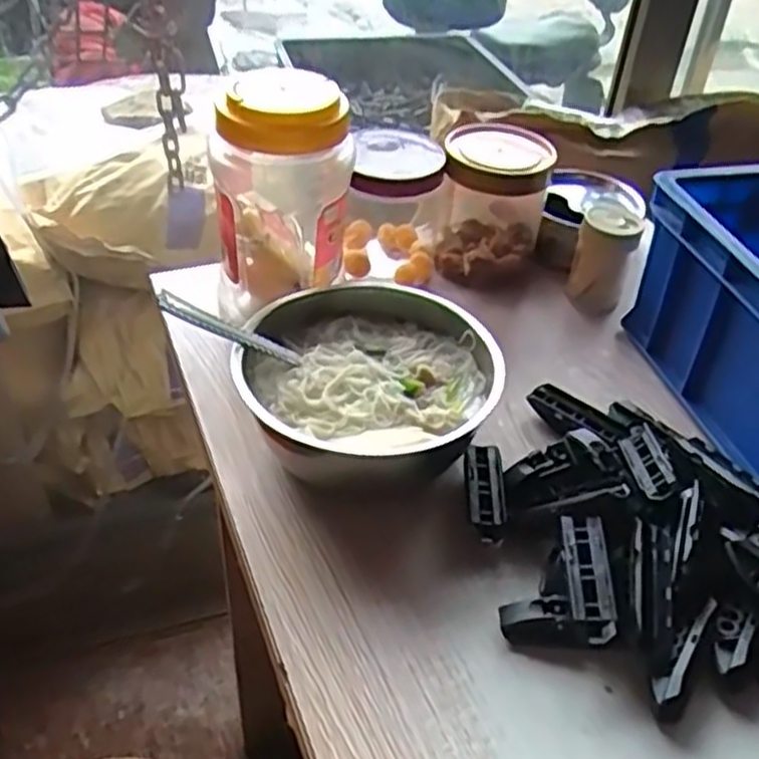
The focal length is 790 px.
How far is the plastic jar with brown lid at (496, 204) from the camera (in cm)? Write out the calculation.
Endpoints: (495, 122), (495, 281)
Physical span ≈ 13.0 cm
Span in the image = 281 - 122 = 159 px
Depth = focal length · physical span / span in the image = 790 · 13.0 / 159 = 64.6 cm
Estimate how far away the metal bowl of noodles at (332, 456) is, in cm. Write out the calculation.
Endpoints: (231, 378), (506, 378)
Physical span ≈ 17.2 cm
Span in the image = 506 - 231 = 275 px
Depth = focal length · physical span / span in the image = 790 · 17.2 / 275 = 49.4 cm
